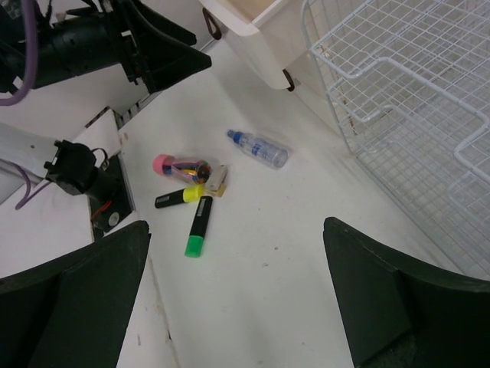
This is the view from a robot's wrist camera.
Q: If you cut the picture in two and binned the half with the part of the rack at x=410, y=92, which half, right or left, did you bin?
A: Right
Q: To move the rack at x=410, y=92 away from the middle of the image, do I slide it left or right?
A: Right
